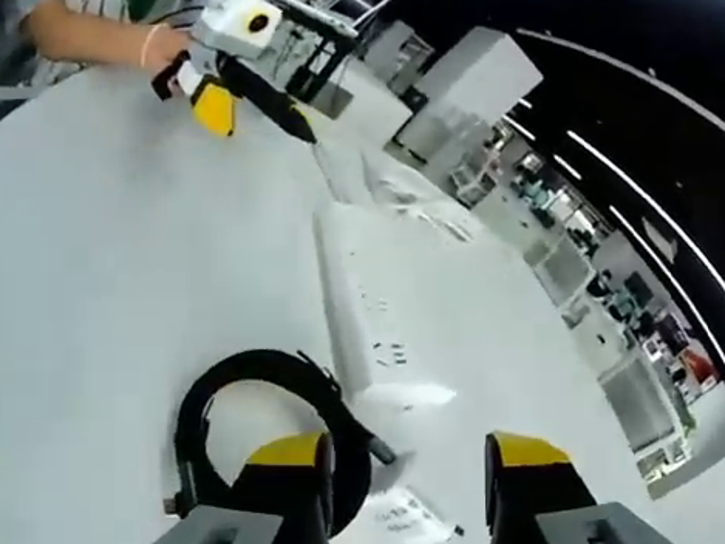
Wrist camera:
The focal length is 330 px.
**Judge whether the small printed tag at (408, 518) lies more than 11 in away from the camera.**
No.

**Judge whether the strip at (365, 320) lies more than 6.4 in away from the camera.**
Yes.

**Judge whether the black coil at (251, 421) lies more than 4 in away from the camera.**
Yes.

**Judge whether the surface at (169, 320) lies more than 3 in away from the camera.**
Yes.

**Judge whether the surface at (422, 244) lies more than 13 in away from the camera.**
Yes.

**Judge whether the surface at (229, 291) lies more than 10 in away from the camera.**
No.

